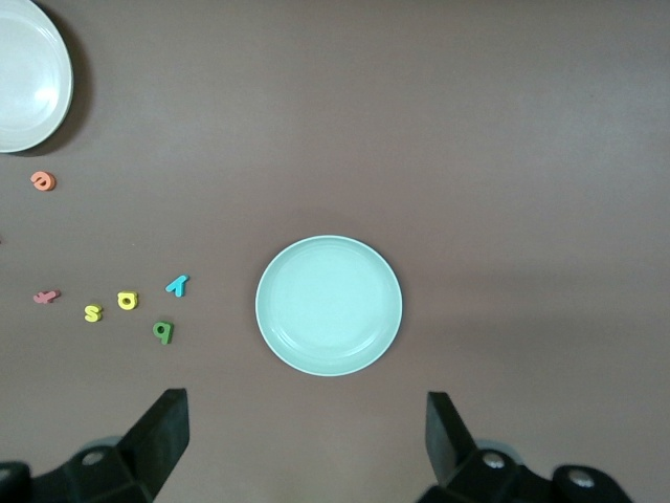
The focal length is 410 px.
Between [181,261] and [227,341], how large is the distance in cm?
13.1

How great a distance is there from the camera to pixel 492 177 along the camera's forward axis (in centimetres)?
53.5

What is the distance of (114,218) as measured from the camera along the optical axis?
1.829 feet

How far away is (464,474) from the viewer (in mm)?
100

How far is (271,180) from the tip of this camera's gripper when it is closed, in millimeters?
418

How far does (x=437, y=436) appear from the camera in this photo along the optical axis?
0.131m

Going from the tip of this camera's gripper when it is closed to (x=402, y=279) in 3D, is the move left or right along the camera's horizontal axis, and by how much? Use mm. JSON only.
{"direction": "right", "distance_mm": 101}

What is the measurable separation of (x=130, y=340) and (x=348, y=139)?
0.424 m

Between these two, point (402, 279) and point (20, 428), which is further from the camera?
point (20, 428)

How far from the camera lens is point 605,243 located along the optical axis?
546mm

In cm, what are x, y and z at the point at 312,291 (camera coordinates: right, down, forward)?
(-3.5, 5.3, 56.4)

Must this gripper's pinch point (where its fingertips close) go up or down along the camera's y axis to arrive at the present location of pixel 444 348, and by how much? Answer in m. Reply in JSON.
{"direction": "down", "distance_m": 0.076}

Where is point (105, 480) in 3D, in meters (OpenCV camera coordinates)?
(-0.057, 0.055, 0.098)

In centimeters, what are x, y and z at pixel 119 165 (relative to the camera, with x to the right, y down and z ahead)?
(-29.5, -11.9, 54.4)

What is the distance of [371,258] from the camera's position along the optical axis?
1.780 ft

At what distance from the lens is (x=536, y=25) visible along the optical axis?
502 millimetres

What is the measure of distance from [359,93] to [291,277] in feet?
0.848

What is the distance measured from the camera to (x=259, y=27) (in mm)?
510

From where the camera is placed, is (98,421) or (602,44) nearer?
(602,44)

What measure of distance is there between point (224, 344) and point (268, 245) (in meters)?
0.160

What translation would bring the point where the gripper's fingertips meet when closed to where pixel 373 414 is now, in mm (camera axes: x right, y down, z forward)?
(64, 179, 435)

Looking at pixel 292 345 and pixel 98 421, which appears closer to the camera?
pixel 292 345

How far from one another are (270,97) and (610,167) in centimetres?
45.6

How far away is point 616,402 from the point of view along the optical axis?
1.919 ft

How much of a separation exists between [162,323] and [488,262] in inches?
18.38
